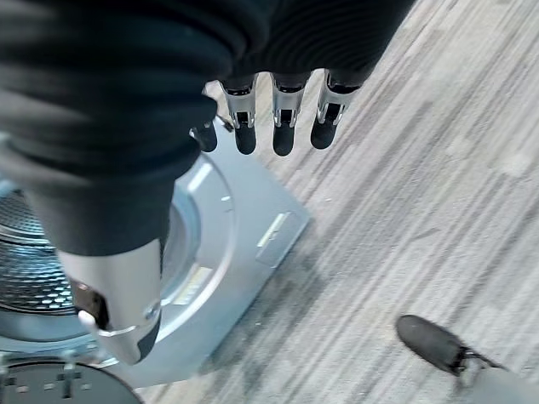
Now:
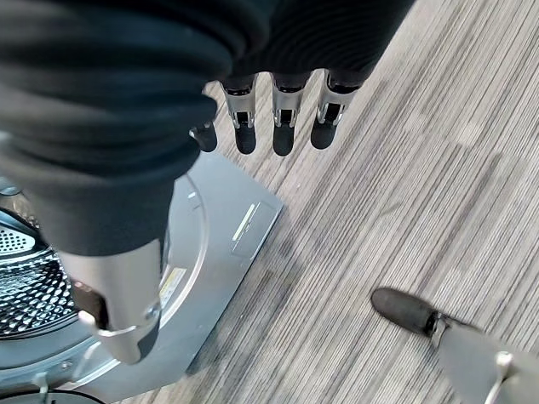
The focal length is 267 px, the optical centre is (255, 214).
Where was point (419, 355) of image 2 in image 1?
[443, 393]
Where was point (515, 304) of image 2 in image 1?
out of view
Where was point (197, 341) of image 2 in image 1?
[213, 342]
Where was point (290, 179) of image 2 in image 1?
[321, 191]
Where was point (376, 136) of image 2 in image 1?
[416, 157]
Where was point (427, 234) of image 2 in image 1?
[463, 264]
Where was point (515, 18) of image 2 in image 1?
out of view
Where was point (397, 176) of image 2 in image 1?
[434, 200]
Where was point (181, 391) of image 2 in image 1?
[191, 389]
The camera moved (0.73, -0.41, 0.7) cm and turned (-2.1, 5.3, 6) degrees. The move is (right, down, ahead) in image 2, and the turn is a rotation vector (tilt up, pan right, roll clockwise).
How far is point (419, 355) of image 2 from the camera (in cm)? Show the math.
Same point in image 1: (443, 393)
Lens distortion: small
Corrected for the turn = (443, 393) rotated by (2.1, -5.3, -6) degrees = (420, 352)
Shift in y = 352 - 355 = -3 px, too small to triangulate
Depth by eye ≈ 51.7 cm
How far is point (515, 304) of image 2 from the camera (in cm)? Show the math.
Same point in image 1: out of view, so can't triangulate
Depth by eye ≈ 47.6 cm
